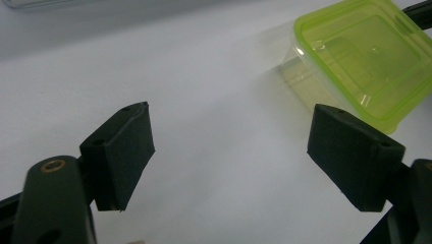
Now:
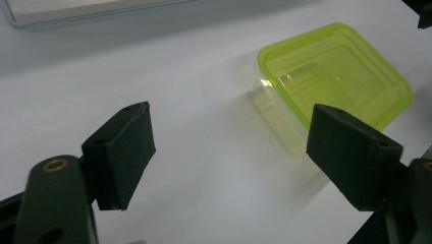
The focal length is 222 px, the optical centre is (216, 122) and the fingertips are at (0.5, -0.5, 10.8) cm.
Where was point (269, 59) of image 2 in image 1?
[305, 29]
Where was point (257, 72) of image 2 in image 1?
[294, 42]
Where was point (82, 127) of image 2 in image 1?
[85, 115]
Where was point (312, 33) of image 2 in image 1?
[344, 2]
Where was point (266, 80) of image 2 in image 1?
[303, 50]
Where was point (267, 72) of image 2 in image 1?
[304, 42]
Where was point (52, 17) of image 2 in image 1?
out of view
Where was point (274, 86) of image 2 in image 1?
[311, 56]
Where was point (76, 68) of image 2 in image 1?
[78, 52]
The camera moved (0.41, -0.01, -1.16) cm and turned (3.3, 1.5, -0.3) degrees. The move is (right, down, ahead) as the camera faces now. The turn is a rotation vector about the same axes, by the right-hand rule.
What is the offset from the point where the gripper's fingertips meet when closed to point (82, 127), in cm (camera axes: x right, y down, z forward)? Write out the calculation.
Same point in image 1: (85, 115)
Lens distortion: small
Without the rotation = (85, 115) rotated by (-3.3, -1.5, 0.3) degrees = (77, 127)
Shift in x = 77 - 82 = -5 px, too small to triangulate
Depth: about 16.3 cm
Right of the camera = (x - centre x) * depth / focal length = (82 - 216) * 16.3 / 222 = -9.8 cm
Down from the camera = (y - centre y) * depth / focal length = (127 - 122) * 16.3 / 222 = 0.4 cm
From the fingertips = (right, down, depth) - fingertips = (-9.8, 0.4, 16.3) - (0.5, -0.5, 10.8) = (-10.3, 0.9, 5.5) cm
Would closing now pinch that exact spot? no
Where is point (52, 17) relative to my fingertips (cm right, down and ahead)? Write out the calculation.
Same point in image 1: out of view, so can't triangulate
Depth: about 19.0 cm
Right of the camera: about -14.2 cm
Down from the camera: about -9.1 cm
From the fingertips = (right, down, depth) - fingertips = (-14.2, -9.1, 19.0) - (0.5, -0.5, 10.8) = (-14.7, -8.6, 8.2) cm
Would closing now pinch that exact spot? no
